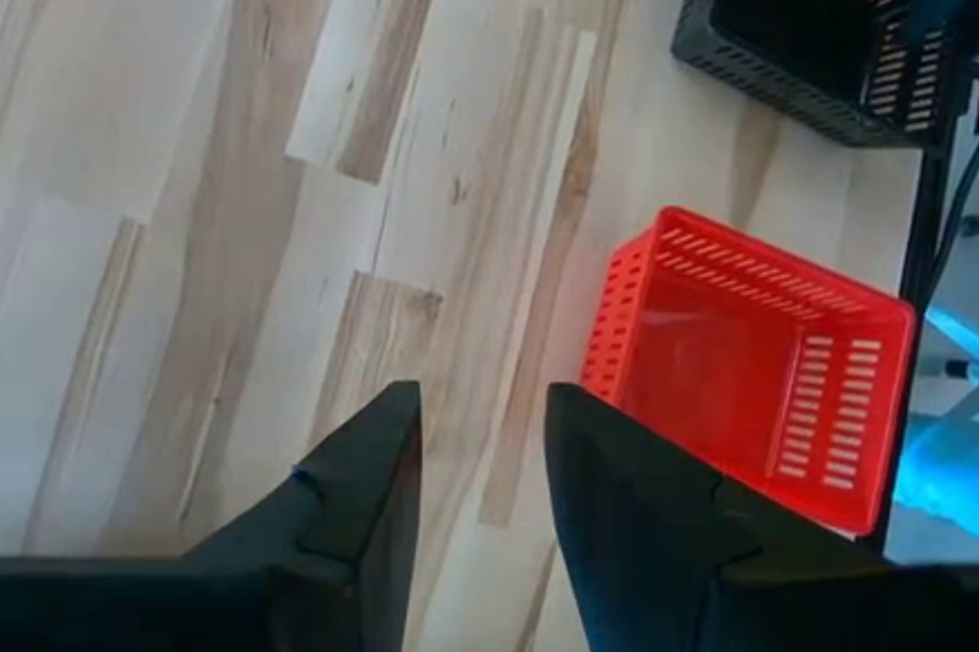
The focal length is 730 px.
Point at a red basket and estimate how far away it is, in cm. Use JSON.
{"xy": [749, 349], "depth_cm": 38.8}
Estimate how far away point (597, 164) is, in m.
0.37
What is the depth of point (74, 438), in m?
0.29
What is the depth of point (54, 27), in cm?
29.6
